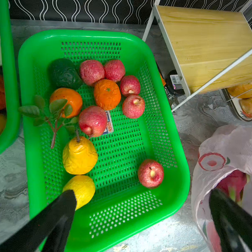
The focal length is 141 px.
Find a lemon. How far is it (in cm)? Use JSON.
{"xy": [81, 189], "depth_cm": 25.6}
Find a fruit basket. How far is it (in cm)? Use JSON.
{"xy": [181, 153], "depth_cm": 29.2}
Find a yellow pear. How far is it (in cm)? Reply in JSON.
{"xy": [79, 155], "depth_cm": 25.2}
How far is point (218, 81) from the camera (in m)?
0.292
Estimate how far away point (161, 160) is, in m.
0.340
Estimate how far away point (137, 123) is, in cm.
38.0
